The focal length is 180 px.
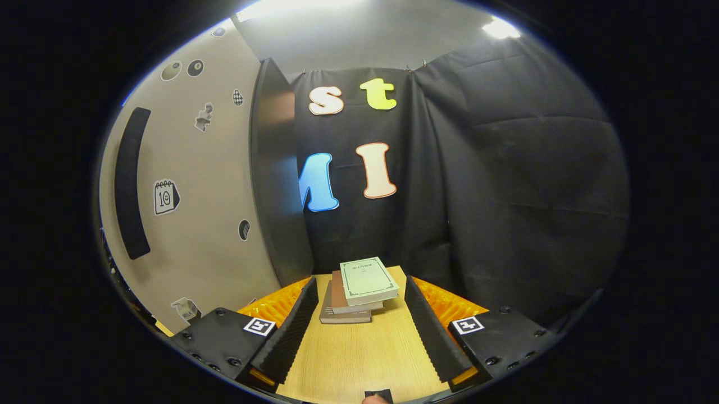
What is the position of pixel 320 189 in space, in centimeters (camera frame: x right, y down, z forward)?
(-18.5, -8.6, 81.1)

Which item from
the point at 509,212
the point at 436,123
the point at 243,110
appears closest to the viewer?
the point at 243,110

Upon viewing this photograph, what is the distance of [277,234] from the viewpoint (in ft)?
1.31

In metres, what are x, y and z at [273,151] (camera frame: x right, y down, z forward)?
(-0.231, -0.165, 0.415)

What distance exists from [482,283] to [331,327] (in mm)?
668

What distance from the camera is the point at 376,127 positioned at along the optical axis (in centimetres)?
82.8

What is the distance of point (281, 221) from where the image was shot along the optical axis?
1.436ft

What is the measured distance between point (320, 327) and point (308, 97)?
116.0cm

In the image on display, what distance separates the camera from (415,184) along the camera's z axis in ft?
2.75

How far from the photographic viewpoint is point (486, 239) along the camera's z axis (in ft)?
2.00

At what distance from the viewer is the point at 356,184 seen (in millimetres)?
839

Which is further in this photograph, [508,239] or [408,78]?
[408,78]

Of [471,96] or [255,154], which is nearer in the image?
[255,154]

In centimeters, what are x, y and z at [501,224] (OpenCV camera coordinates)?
(57.0, 8.2, 55.5)

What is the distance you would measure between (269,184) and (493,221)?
801 mm

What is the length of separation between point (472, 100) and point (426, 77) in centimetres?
35.0

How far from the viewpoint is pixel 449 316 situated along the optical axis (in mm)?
77

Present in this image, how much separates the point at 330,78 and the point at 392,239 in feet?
3.65

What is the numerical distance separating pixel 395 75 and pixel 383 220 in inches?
39.48

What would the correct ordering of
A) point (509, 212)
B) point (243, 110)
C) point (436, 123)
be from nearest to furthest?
1. point (243, 110)
2. point (509, 212)
3. point (436, 123)

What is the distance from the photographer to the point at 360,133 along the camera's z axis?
32.37 inches

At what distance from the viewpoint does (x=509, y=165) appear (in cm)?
49.8

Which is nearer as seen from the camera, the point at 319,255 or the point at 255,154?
the point at 255,154
